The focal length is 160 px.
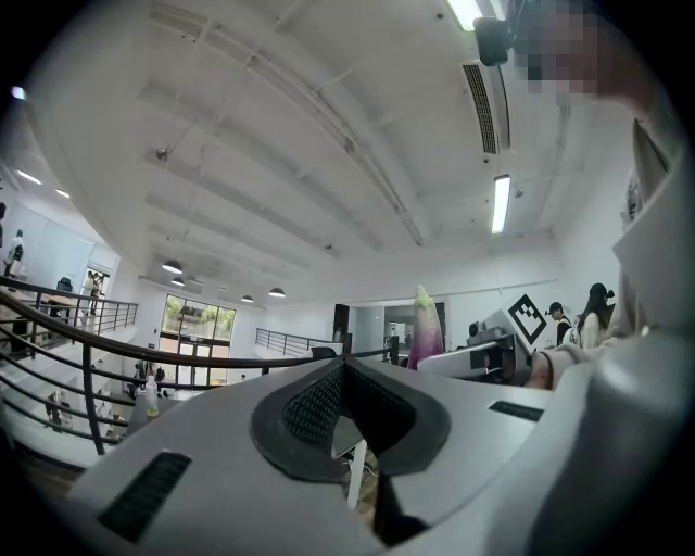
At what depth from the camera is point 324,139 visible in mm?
2041

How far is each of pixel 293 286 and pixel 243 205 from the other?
4.016m

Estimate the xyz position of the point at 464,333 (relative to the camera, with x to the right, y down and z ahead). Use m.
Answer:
(2.495, 1.278, 2.851)

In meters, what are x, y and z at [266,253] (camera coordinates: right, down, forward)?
(-2.883, -0.719, 5.644)

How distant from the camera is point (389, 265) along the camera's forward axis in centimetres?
452.4

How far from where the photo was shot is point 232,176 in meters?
2.777

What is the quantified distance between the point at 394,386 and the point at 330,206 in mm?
3708

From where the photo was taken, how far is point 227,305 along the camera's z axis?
6822mm

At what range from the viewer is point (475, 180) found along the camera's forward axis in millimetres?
2136

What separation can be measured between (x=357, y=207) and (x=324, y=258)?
284.2 cm

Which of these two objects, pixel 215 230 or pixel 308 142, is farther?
pixel 215 230

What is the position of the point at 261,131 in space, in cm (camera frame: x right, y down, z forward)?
(-130.8, -221.0, 189.8)

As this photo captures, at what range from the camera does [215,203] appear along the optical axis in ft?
11.361

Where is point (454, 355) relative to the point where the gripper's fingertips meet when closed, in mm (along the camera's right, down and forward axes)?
(106, 33, 31)

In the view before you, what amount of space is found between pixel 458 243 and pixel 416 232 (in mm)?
1119

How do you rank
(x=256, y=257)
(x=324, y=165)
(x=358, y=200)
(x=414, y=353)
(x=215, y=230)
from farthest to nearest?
(x=256, y=257) > (x=215, y=230) > (x=358, y=200) > (x=324, y=165) > (x=414, y=353)

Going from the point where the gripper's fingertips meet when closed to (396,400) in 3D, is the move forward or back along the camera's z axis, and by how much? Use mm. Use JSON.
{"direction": "back", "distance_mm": 51}

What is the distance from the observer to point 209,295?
255.08 inches

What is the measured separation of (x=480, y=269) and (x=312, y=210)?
412.6 cm

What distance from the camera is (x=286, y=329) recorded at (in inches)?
259.24

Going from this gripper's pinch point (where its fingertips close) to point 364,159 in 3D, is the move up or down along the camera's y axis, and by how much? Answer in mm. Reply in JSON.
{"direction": "up", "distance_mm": 1703}

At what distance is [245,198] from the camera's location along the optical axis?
346.2 centimetres

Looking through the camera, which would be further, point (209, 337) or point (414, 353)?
point (209, 337)

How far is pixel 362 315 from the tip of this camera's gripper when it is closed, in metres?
6.390

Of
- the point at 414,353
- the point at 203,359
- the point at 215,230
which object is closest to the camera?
the point at 414,353

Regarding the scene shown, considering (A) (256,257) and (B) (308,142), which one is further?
(A) (256,257)

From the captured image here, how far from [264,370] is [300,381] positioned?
1.696 m
